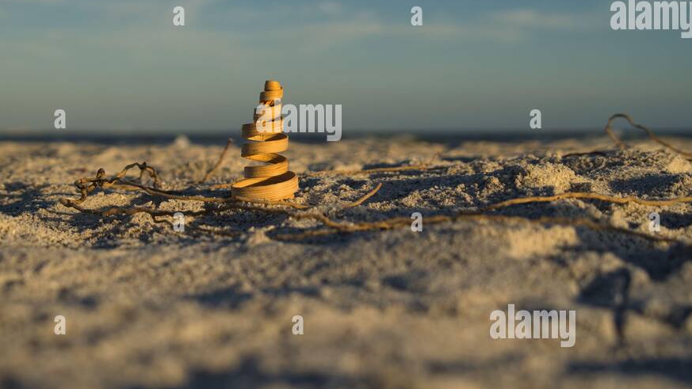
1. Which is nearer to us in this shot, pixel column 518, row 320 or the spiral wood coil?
Pixel column 518, row 320
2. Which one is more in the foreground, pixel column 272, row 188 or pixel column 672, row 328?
Pixel column 672, row 328
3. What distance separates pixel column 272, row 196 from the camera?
51.0cm
